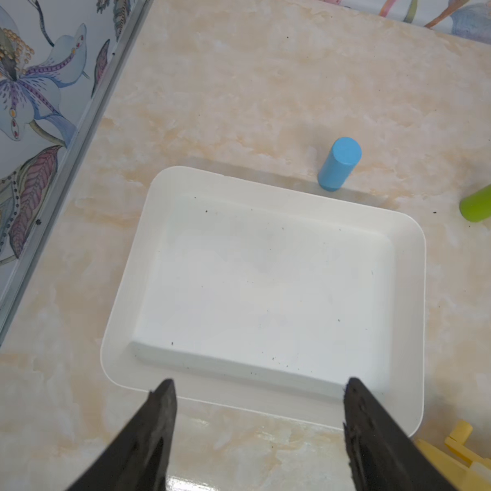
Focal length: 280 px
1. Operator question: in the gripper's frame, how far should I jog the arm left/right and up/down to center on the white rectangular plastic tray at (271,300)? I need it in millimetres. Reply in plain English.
To line the gripper up with the white rectangular plastic tray at (271,300) in its own frame, it should move 8 millimetres to the right and 91 millimetres down.
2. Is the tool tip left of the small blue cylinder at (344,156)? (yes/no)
yes
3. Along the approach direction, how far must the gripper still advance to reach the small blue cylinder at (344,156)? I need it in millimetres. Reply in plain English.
Moving straight along its axis, the tool tip reaches the level of the small blue cylinder at (344,156) after 212 millimetres.
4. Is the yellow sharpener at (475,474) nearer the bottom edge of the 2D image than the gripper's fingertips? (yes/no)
Yes.
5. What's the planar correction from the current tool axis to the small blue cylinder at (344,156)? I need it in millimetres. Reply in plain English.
In the gripper's frame, pointing the fingers straight at the small blue cylinder at (344,156) calls for a shift of 79 millimetres to the right and 35 millimetres up.
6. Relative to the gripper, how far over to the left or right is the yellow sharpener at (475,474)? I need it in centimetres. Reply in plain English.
Laterally, the yellow sharpener at (475,474) lies away from the gripper tips by 15.4 centimetres to the right.
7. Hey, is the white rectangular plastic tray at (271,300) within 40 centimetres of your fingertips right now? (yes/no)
yes
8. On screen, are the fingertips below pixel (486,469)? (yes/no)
No.
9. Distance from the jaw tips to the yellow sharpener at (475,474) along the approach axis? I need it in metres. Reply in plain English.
The remaining forward travel before the fingers are even with the yellow sharpener at (475,474) is 0.044 metres.
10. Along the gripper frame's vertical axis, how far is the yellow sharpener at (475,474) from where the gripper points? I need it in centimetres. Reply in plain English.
The gripper's vertical error to the yellow sharpener at (475,474), expressed in its own frame, is 14.5 centimetres down.
